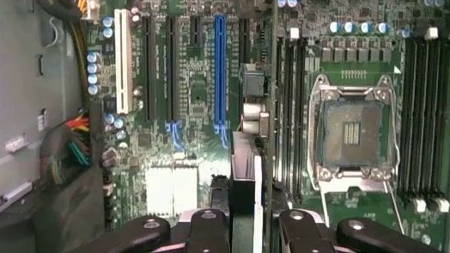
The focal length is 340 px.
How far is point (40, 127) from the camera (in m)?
0.24
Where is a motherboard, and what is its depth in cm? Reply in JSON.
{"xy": [189, 89], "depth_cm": 29.5}
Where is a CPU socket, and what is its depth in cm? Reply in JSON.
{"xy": [352, 131], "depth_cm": 29.7}
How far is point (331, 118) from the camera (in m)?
0.29
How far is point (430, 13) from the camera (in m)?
0.29
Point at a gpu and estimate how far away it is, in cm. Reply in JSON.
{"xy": [246, 175], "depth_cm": 12.4}
